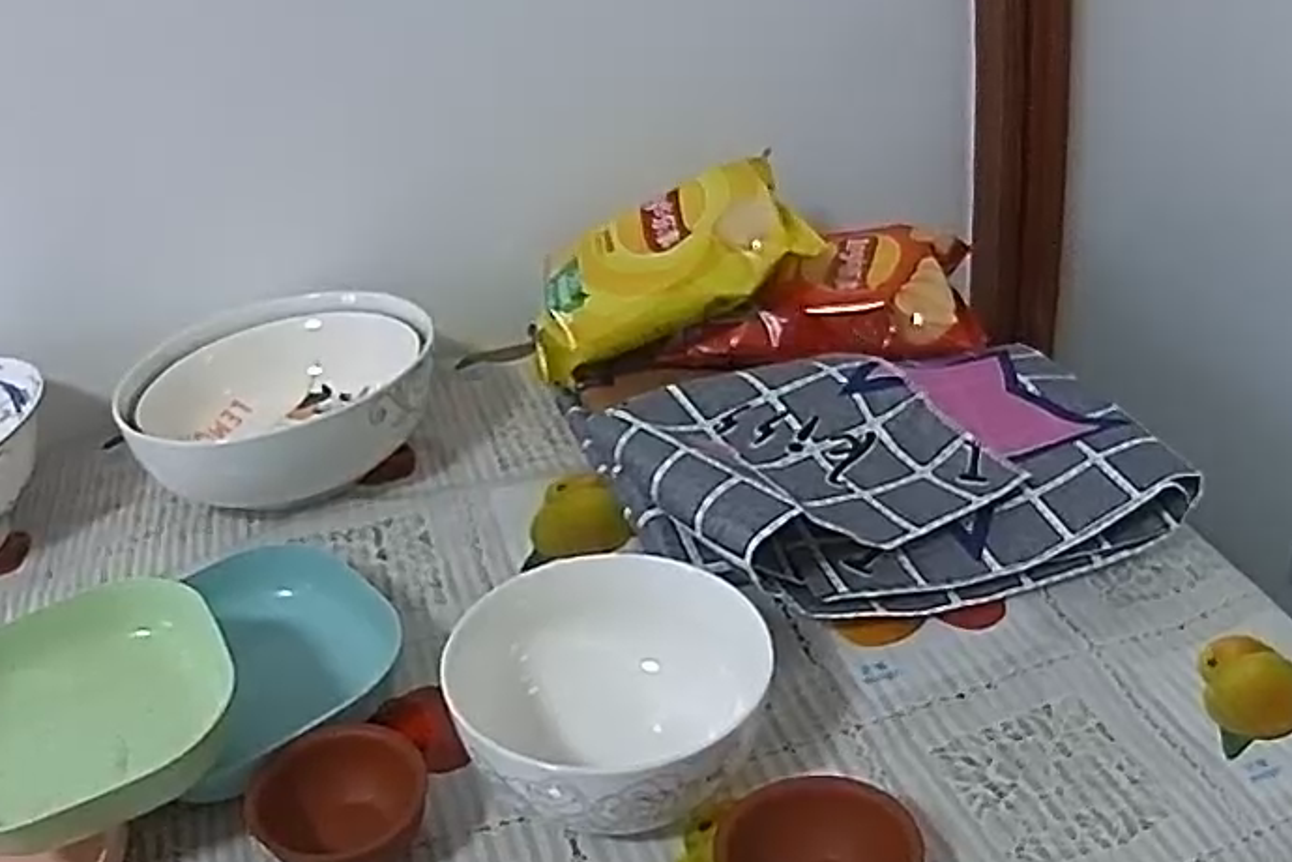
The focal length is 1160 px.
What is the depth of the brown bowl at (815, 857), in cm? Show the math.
True span ≈ 7.1 cm
Edges: (714, 861), (924, 861)
Span in pixels = 924 − 714 = 210 px
Distance from the camera = focal length × true span / span in pixels = 1160 × 7.1 / 210 = 39.2 cm
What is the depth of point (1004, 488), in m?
0.546
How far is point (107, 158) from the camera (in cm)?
63.2
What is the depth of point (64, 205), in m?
0.637
